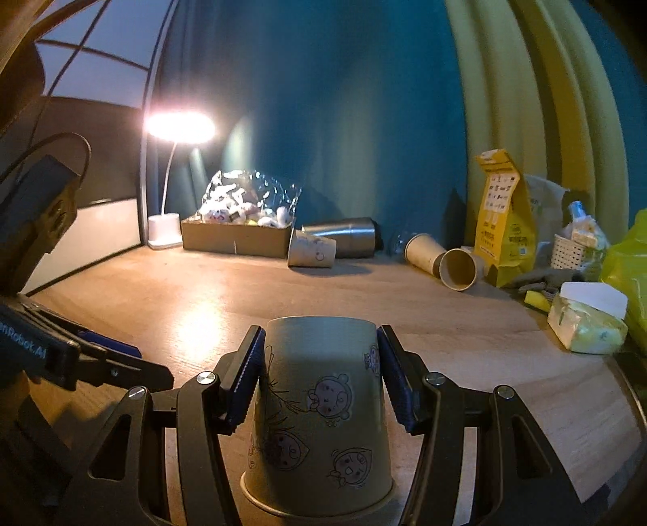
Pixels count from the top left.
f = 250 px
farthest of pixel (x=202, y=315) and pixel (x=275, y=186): pixel (x=275, y=186)
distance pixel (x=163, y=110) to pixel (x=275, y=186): 16.1 inches
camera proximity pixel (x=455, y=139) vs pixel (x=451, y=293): pixel (x=451, y=293)
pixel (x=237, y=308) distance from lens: 14.2 inches
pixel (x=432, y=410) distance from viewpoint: 2.6 inches
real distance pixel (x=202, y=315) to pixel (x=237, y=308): 2.2 inches
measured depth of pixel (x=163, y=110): 19.1 inches
